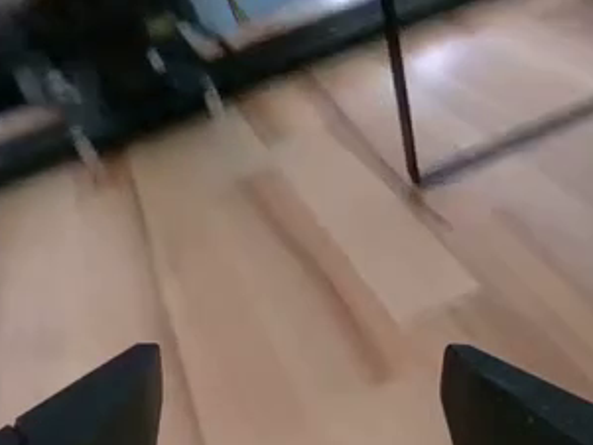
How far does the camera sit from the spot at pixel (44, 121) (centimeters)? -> 54.0 centimeters
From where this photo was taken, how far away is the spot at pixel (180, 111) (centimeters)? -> 50.6 centimeters
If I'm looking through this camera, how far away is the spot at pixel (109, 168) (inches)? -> 18.9 inches
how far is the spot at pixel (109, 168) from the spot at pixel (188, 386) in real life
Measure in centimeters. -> 25.2 centimeters
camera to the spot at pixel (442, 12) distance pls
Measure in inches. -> 21.7 inches
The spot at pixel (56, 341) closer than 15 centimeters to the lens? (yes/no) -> no
